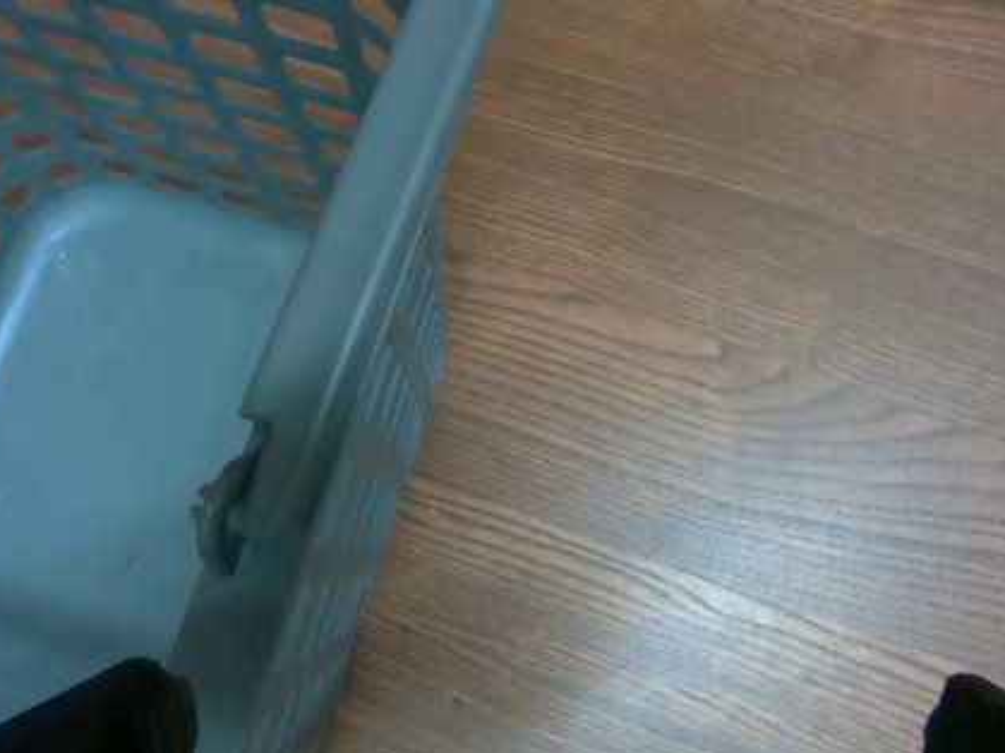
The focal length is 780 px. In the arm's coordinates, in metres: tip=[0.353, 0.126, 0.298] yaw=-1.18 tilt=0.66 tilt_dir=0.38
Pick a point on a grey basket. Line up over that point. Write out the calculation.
Grey basket: pixel (77, 169)
Spot straight below the gripper: (543, 621)
Error right in the image: about -0.237 m
Error up in the image: about 0.219 m
Image right, in the arm's axes = (cos(yaw), sin(yaw)) = (cos(-1.18), sin(-1.18)) = (0.381, -0.925)
Image up, in the arm's axes = (-sin(yaw), cos(yaw)) = (0.925, 0.381)
Move = error right * image right + error up * image up = -0.237 * (0.381, -0.925) + 0.219 * (0.925, 0.381) = (0.112, 0.303) m
Goal = tip + move = (0.353, 0.126) + (0.112, 0.303) = (0.465, 0.429) m
Distance to move = sqrt(0.112^2 + 0.303^2) = 0.323 m
Lined up already (within 0.02 m)? 0.323 >= 0.02, so no
